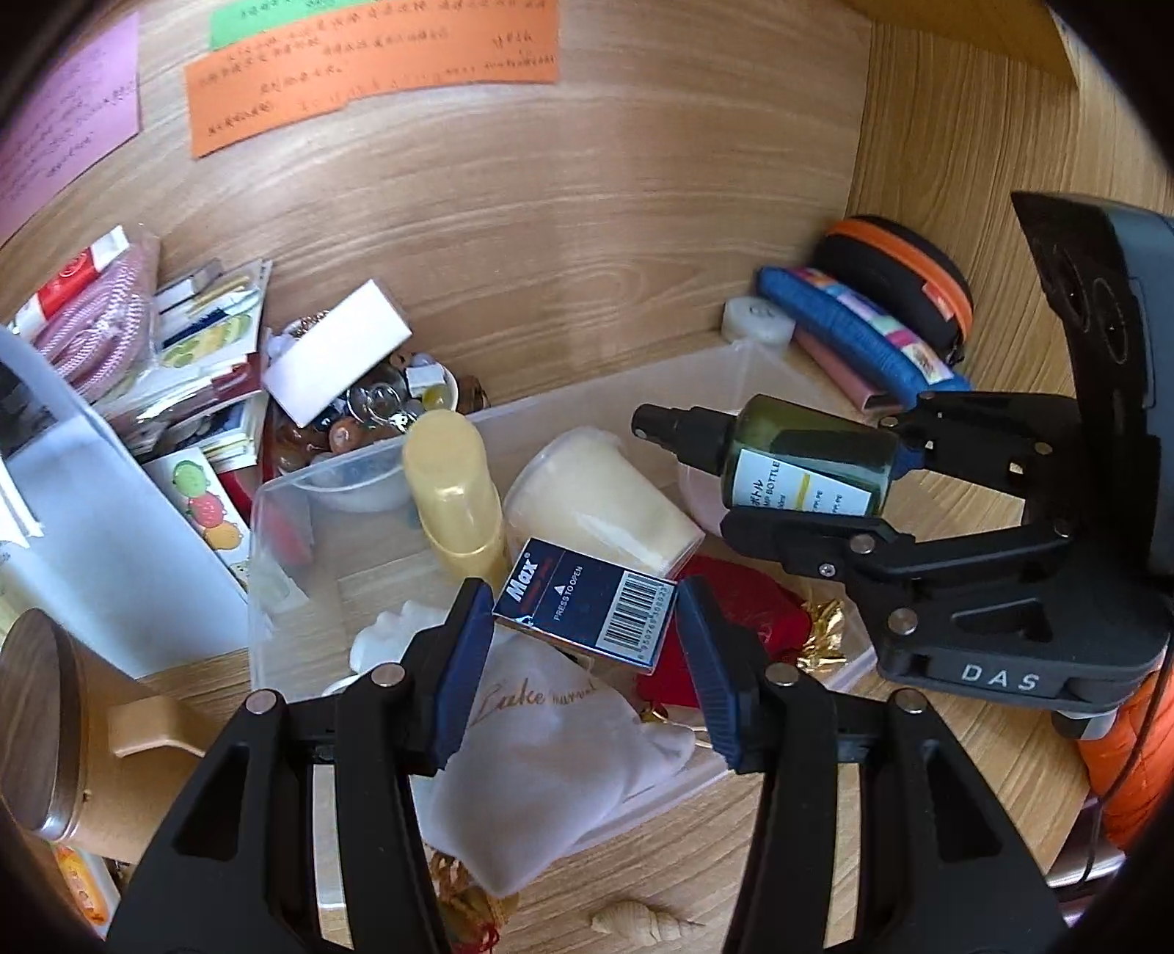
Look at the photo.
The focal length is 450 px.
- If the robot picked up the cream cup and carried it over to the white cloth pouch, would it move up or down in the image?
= down
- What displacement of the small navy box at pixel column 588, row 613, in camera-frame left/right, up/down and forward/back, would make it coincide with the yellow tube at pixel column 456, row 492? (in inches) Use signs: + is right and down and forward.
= (-1.4, -1.3, +0.0)
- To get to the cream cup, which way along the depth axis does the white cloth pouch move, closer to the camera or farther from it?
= farther
